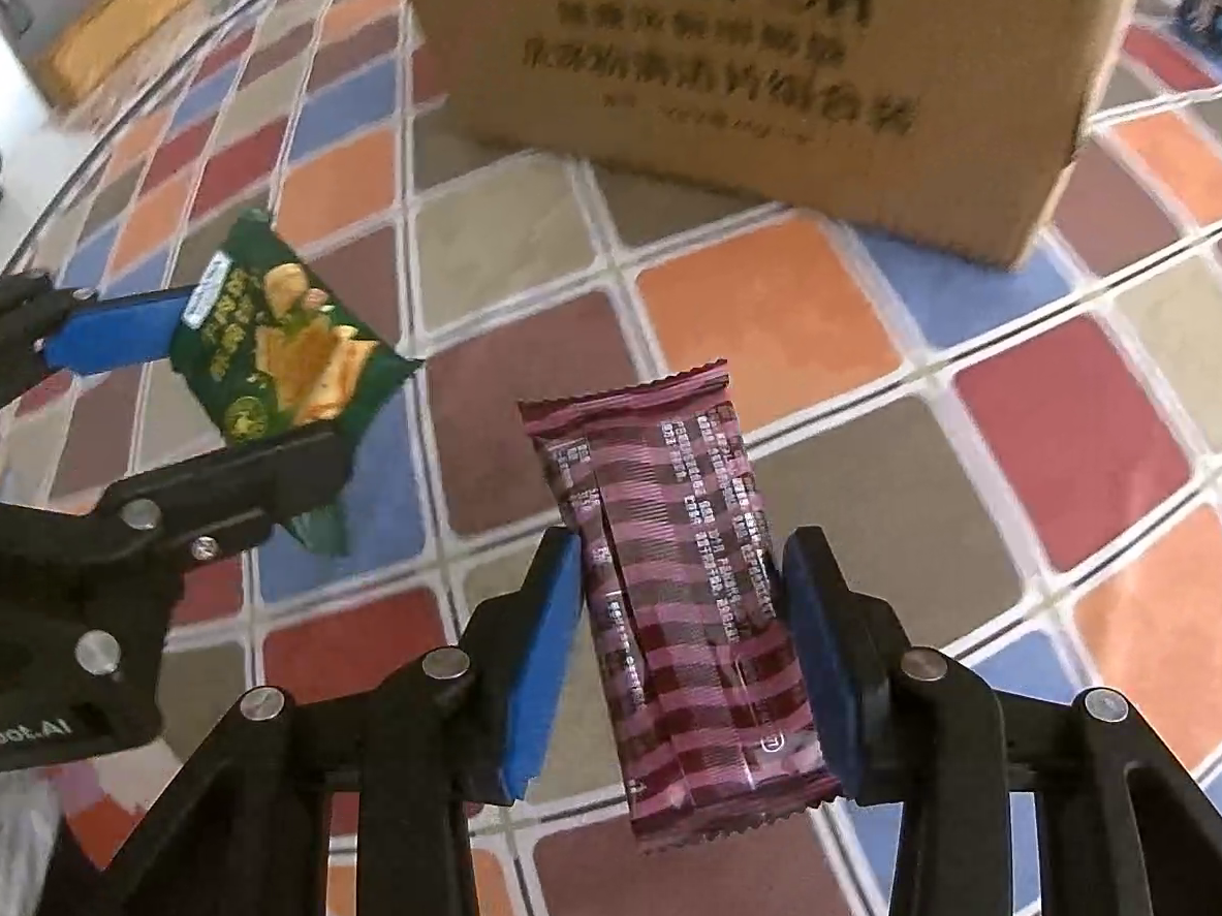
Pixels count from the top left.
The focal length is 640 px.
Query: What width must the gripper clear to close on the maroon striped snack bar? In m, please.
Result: Looks like 0.035 m.
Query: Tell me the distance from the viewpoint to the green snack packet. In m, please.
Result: The camera is 0.117 m from the green snack packet.
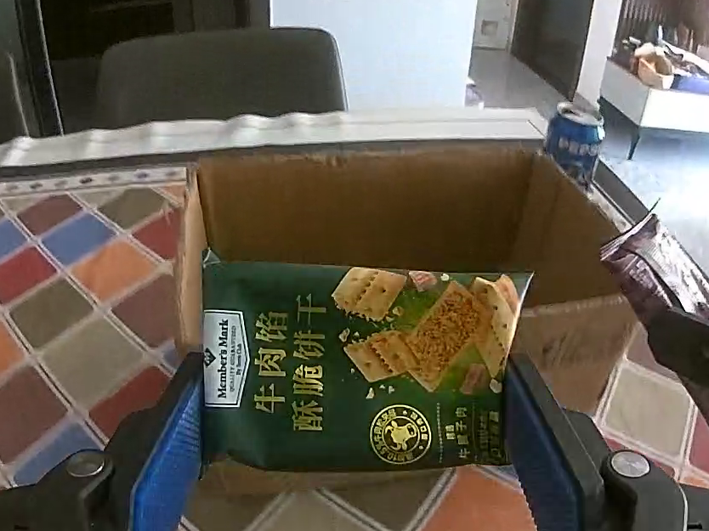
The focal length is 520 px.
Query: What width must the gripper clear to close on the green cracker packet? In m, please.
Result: Looks like 0.045 m.
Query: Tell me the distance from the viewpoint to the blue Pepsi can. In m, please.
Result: The camera is 0.499 m from the blue Pepsi can.
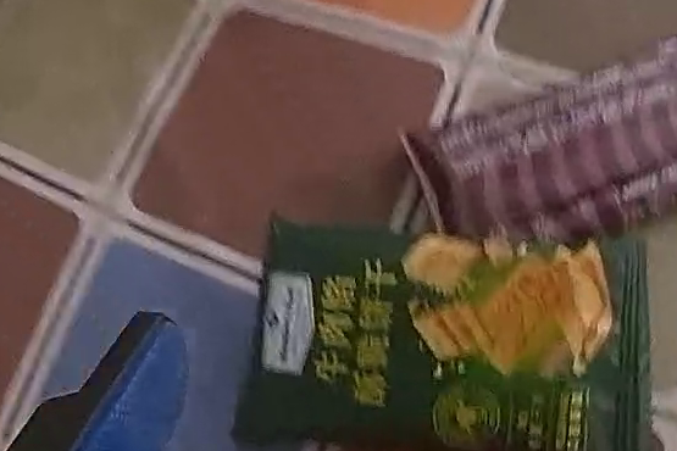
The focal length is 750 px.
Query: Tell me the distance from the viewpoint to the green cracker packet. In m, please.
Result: The camera is 0.150 m from the green cracker packet.
